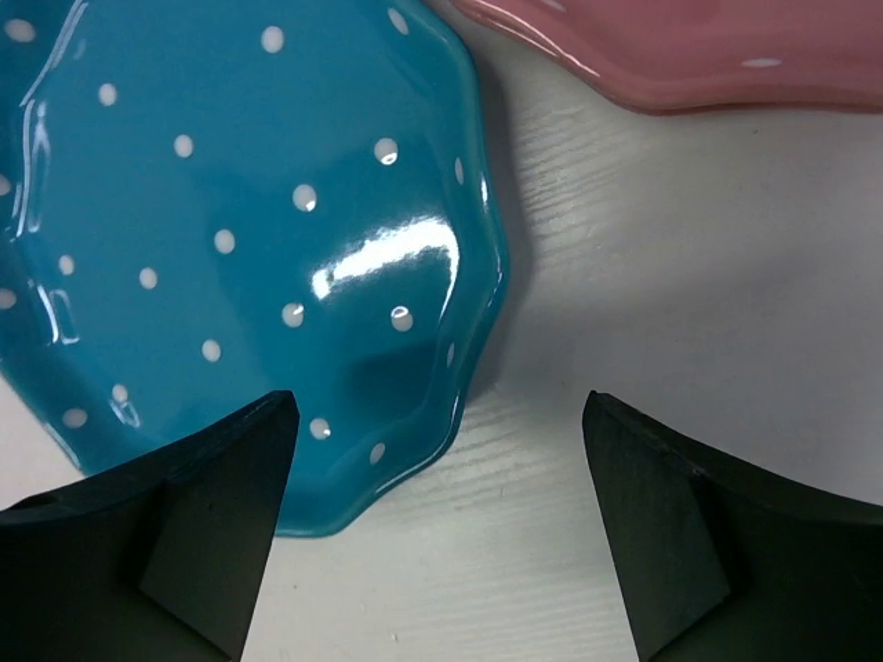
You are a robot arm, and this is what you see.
Does the left side of the frame lie nearer to the teal plate @ column 250, row 210 than the right side does?
Yes.
Would the top pink plate @ column 660, row 55 be on the right or left hand side of a person facing the camera head-on?
Left.
